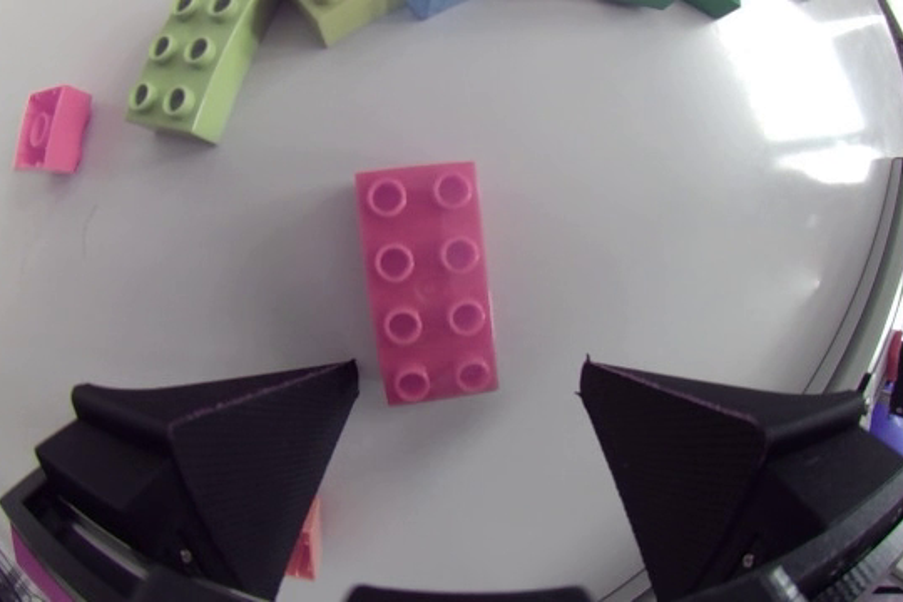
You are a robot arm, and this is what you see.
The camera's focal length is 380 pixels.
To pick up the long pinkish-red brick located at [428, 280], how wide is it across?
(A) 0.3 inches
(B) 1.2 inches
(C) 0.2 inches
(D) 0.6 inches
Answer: (B)
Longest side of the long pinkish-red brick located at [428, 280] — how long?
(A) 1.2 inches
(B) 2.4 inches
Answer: (B)
